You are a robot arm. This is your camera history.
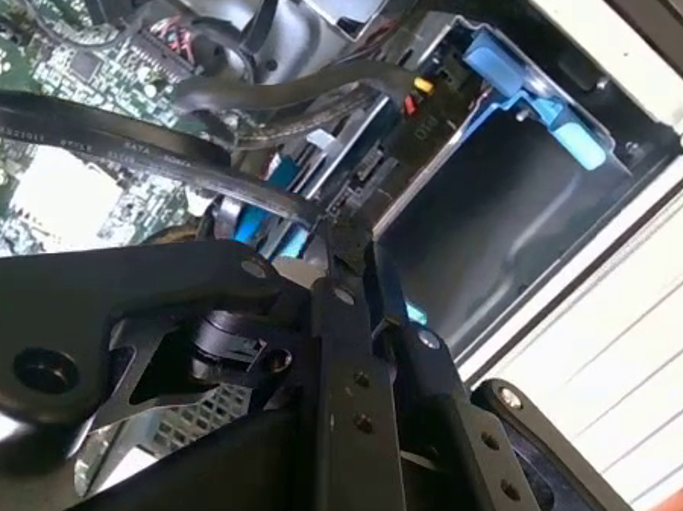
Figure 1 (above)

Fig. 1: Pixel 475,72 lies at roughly 6 inches from the camera.
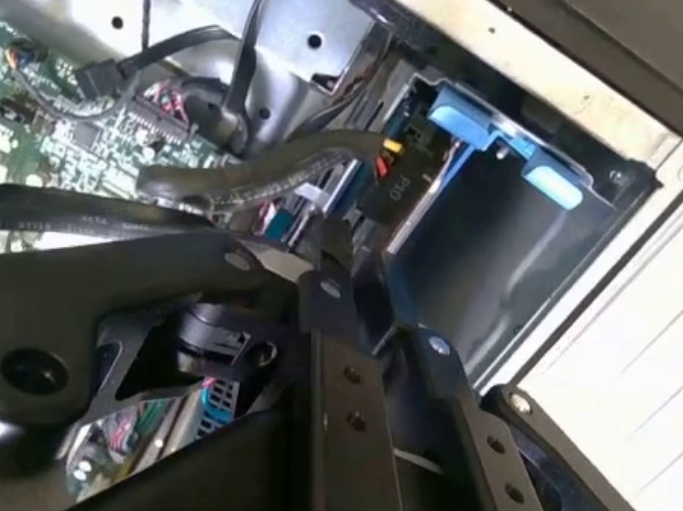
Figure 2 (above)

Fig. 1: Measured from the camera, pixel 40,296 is 3 inches away.
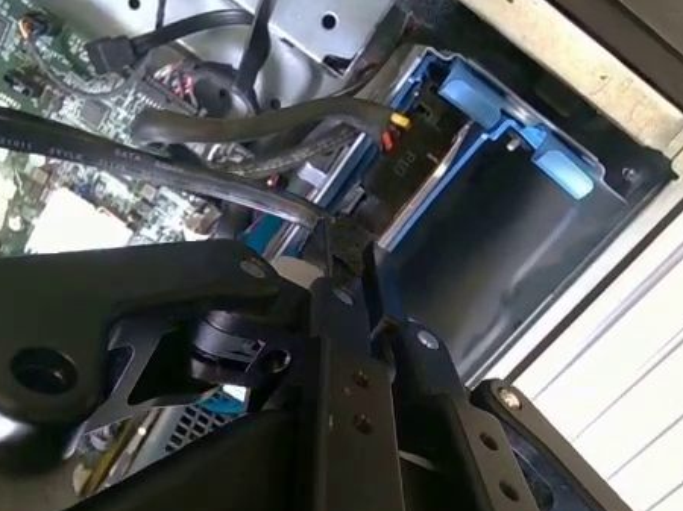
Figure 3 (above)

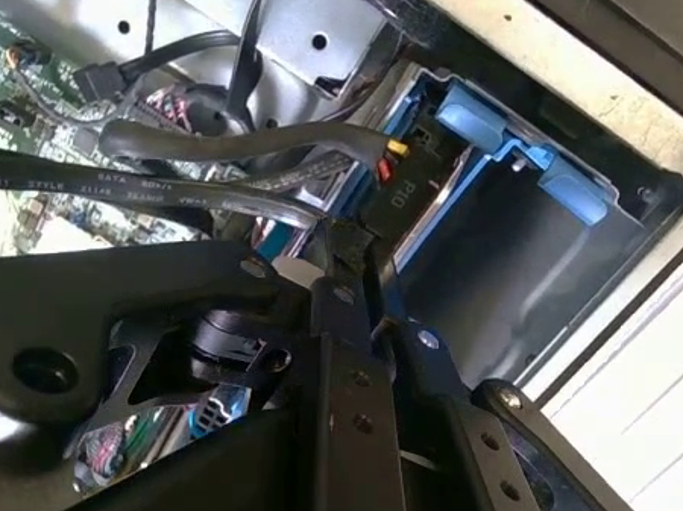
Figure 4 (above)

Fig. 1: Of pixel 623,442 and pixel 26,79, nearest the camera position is pixel 26,79.
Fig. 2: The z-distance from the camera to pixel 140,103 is 11 inches.
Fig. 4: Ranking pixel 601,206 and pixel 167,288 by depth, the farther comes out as pixel 601,206.
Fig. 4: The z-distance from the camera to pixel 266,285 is 4 inches.
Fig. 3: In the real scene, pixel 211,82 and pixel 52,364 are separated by 9 inches, point to point.
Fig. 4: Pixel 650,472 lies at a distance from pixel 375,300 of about 12 inches.
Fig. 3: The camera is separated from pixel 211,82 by 11 inches.
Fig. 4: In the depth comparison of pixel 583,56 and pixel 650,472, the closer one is pixel 583,56.
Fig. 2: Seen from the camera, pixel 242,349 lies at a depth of 4 inches.
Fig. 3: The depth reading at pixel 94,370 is 3 inches.
